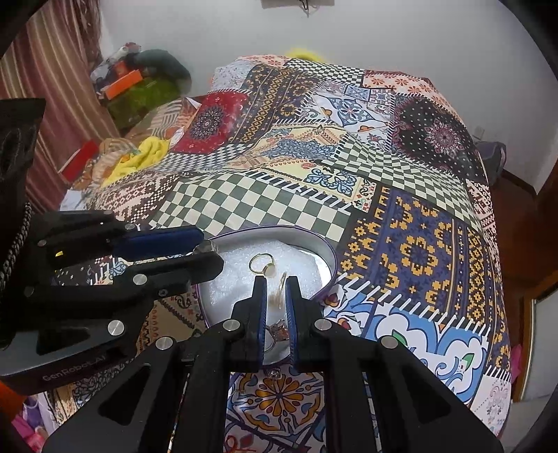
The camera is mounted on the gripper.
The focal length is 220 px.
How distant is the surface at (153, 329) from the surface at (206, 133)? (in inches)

18.6 in

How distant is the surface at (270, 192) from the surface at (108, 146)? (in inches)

39.6 in

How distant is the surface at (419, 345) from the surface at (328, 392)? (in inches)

4.9 in

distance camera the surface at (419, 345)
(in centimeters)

11.8 cm

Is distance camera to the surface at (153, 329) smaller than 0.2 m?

Yes

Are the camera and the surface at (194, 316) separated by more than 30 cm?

No

